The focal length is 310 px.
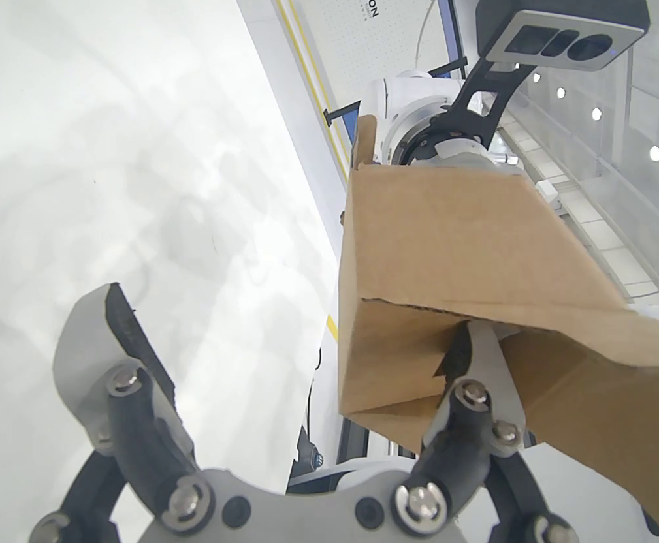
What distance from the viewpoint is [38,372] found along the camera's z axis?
16.6 centimetres

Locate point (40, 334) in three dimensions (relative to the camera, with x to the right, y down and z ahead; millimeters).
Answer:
(-177, 38, 171)

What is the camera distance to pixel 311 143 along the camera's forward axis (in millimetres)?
2497

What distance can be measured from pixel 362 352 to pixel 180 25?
436 millimetres

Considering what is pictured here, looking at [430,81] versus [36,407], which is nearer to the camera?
[36,407]

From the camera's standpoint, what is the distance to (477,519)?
395 mm

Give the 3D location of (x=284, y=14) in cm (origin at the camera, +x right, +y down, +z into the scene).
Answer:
(-34.7, -199.7, 244.7)

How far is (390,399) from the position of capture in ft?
0.454

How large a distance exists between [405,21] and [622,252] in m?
4.409

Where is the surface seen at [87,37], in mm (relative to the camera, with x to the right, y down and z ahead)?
(-196, -192, 237)

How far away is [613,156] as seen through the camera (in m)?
4.541

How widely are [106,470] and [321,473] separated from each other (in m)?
0.833

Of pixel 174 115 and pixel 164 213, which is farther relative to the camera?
pixel 174 115

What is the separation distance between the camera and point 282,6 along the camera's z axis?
8.000ft

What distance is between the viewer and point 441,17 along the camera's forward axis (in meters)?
2.335

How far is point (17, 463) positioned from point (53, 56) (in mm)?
274

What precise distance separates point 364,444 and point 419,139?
226.0 centimetres

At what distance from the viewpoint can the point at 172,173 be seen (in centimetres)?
30.3

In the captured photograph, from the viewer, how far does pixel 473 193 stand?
13.5 cm

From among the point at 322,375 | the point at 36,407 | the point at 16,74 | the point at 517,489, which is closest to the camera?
the point at 517,489

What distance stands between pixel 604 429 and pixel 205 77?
472 millimetres

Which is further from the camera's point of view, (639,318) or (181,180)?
(181,180)

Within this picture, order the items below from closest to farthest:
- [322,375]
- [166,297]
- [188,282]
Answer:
[166,297] < [188,282] < [322,375]
